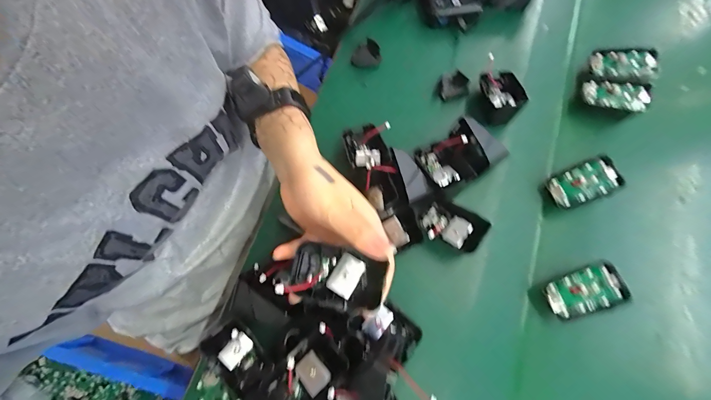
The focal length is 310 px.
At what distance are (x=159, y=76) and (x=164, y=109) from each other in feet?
0.076

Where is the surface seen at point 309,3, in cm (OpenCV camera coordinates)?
(-10.2, -43.9, 69.7)

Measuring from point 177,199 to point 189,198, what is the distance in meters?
0.014

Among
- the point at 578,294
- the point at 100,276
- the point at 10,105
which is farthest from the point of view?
the point at 578,294

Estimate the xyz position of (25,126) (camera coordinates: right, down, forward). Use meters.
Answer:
(-0.164, -0.036, 0.155)

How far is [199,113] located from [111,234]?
0.371 ft

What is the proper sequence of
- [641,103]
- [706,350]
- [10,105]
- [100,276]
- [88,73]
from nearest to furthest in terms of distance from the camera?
[10,105], [88,73], [100,276], [641,103], [706,350]

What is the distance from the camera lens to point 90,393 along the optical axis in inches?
23.04

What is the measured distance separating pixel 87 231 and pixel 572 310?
1.401 feet

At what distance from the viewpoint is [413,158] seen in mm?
347

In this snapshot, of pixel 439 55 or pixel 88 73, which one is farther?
pixel 439 55

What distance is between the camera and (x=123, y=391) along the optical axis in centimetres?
58.0

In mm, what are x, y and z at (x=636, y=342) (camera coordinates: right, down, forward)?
(520, 264, 577)

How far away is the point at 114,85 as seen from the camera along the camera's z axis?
184 millimetres

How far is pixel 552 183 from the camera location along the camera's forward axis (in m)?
0.356

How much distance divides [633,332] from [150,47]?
0.841m

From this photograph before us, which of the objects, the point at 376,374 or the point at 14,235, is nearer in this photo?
the point at 14,235

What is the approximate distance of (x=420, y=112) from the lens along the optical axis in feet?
1.294

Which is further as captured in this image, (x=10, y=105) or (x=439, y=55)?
(x=439, y=55)

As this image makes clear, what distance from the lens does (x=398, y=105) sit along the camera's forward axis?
0.396 m

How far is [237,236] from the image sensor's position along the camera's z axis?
397 mm

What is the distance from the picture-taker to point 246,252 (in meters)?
0.411

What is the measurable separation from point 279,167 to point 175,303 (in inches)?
9.59
